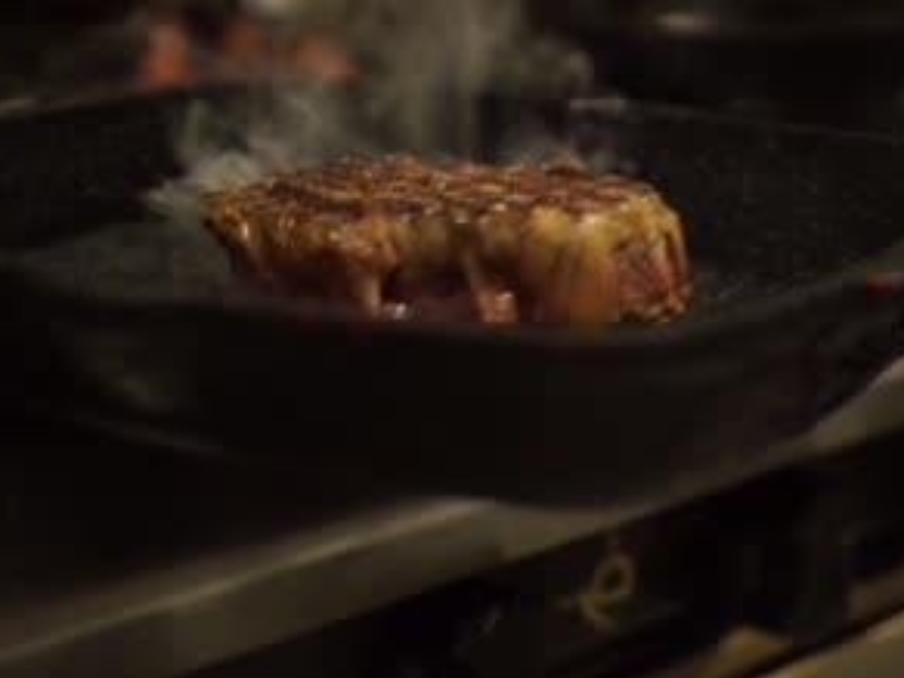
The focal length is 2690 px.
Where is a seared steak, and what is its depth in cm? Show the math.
Pixel: (456, 243)
Opposite edges: (208, 224), (685, 255)
Size in the image = √((685 − 208)² + (255 − 224)²) = 478 px
Physical size ≈ 11.9 cm
Depth = focal length × physical size / size in the image = 2690 × 11.9 / 478 = 67.0 cm
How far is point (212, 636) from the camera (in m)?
0.607
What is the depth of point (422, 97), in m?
0.837
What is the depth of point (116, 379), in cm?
57.7
